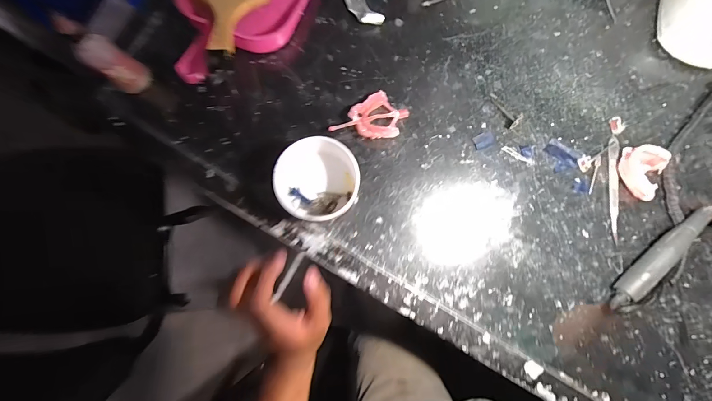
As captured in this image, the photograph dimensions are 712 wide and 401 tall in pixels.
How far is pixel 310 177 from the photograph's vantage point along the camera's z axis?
0.402 m

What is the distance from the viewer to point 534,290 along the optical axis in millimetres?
394

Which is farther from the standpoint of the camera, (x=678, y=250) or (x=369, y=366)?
(x=369, y=366)

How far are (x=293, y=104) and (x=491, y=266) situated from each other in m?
0.330

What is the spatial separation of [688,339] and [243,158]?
1.953 ft

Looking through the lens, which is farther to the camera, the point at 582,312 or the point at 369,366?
the point at 369,366

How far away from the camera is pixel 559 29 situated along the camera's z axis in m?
0.434

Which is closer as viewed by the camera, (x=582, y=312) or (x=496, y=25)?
(x=582, y=312)

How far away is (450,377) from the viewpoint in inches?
26.15

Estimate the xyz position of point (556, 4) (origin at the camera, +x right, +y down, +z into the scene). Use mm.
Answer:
(281, -274, 441)

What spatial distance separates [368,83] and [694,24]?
41.1 cm

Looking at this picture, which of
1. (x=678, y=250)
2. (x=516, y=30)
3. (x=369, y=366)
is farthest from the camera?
(x=369, y=366)

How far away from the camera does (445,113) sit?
420mm

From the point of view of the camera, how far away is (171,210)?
2.661ft

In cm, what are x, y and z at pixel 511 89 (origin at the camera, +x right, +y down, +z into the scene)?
(21.0, -15.0, 42.4)

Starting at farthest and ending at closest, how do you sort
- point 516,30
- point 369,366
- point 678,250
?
point 369,366, point 516,30, point 678,250

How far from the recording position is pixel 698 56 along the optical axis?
406 millimetres

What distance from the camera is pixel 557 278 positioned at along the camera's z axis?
0.395 meters

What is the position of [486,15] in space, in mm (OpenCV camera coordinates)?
(181, -257, 437)

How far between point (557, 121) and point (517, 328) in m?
0.274

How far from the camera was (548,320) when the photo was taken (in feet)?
1.282

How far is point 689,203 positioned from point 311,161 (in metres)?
0.491

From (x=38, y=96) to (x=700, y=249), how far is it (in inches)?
60.27
